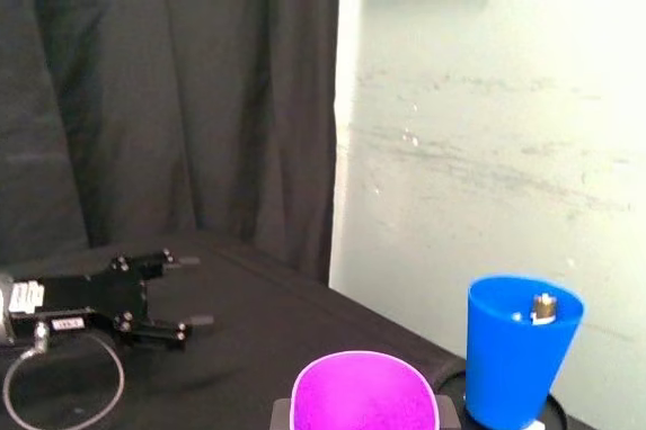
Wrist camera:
grip width for the blue cup at pixel (514,355) (cm):
5.2
point-to-point distance the blue cup at pixel (514,355)–the purple cup at pixel (364,408) (cm):
10.9
closer to viewer the purple cup at pixel (364,408) vs the blue cup at pixel (514,355):
purple cup
